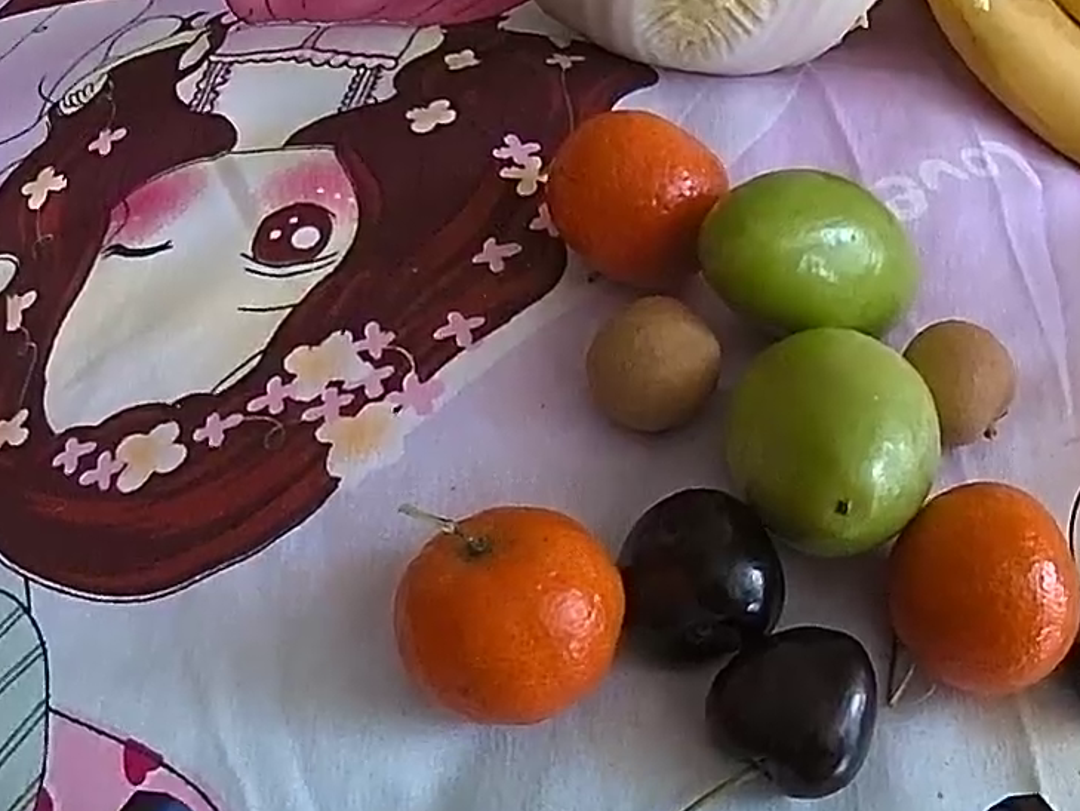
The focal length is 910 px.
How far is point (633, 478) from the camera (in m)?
0.175
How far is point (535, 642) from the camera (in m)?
0.136
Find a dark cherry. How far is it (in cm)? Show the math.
Pixel: (698, 562)
Edge pixels: (694, 490), (709, 658)
Size in the image = sqrt((709 - 694)^2 + (658 - 490)^2) = 169 px
Physical size: about 2.9 cm
Depth = focal length * physical size / size in the image = 910 * 2.9 / 169 = 15.6 cm
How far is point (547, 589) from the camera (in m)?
0.137
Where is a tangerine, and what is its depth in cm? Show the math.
Pixel: (508, 610)
Edge pixels: (394, 616), (621, 616)
Size in the image = 621 - 394 = 227 px
Physical size: about 3.6 cm
Depth = focal length * physical size / size in the image = 910 * 3.6 / 227 = 14.4 cm
